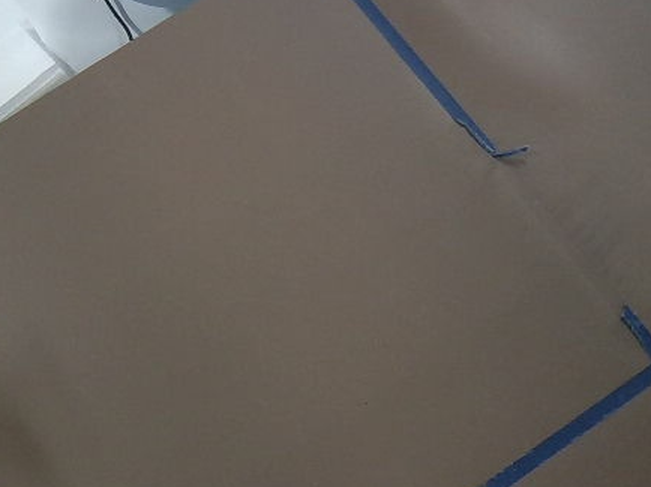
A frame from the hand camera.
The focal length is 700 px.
1. I need to know if the surface at (348, 435) is closer than 30 inches to the camera.
yep
2. How far is the surface at (359, 294) from me, looking through this camera, in inches?
17.6 inches
3. How much farther than the surface at (644, 474) is the surface at (359, 143) from the camera, in inches?
2.8 inches
4. The surface at (348, 435) and the surface at (359, 294): distance, in inches?
3.5 inches
5. I want to know how far the surface at (249, 472) is from the surface at (359, 143). (in inches)
8.9 inches
6. Between the surface at (260, 24) and the surface at (249, 472), which is nearer the lens?
the surface at (249, 472)
7. How far is the surface at (260, 24) away from the surface at (644, 474), in inches?
15.3 inches
8. What's the camera depth reading for the surface at (86, 218), in inches?
19.0 inches
